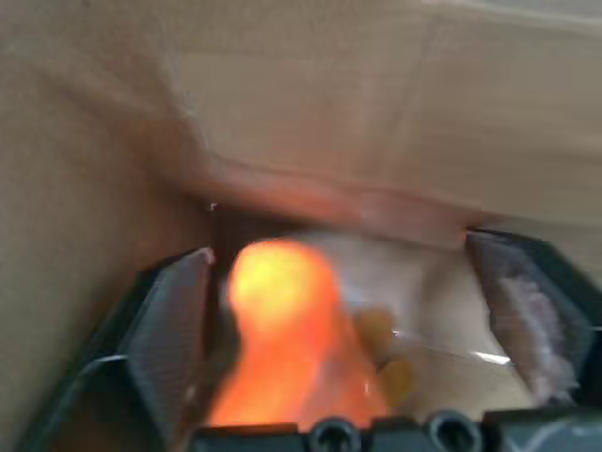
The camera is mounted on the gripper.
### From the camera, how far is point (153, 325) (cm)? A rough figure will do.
That's 7 cm.

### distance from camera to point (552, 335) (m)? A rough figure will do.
Point (552, 335) sits about 0.07 m away.

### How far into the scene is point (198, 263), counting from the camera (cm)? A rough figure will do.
Roughly 11 cm from the viewpoint.

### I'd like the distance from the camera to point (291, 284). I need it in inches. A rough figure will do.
5 in or so.

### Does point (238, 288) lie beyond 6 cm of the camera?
Yes

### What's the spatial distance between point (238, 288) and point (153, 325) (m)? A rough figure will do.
Best guess: 0.05 m.

